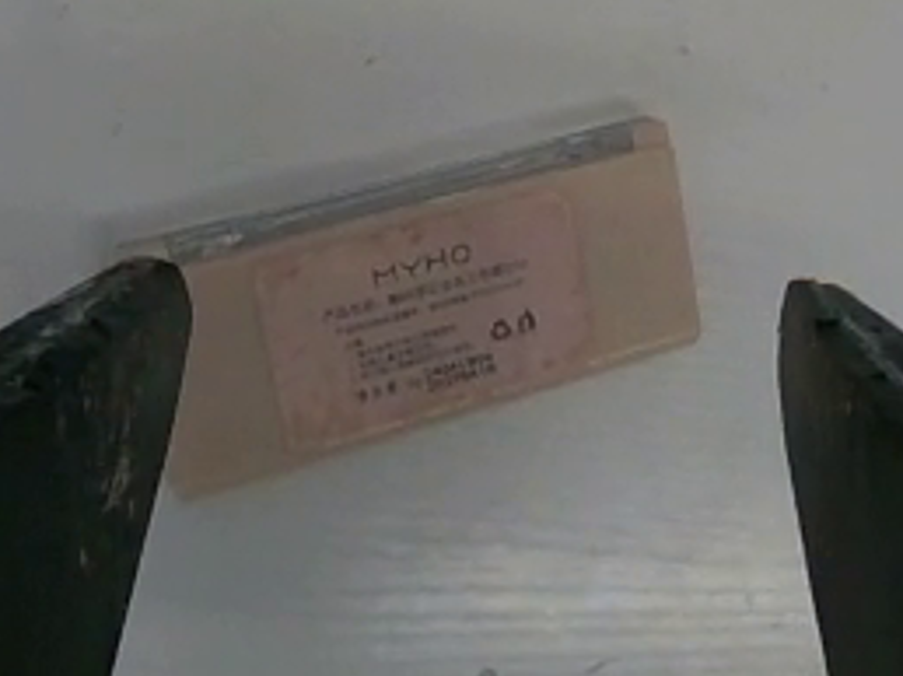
From the image, the width of the pale label is estimated at 0.036 meters.
The real-world length of the pale label comes to approximately 0.060 meters.
The pale label has a depth from the camera of 0.251 meters.
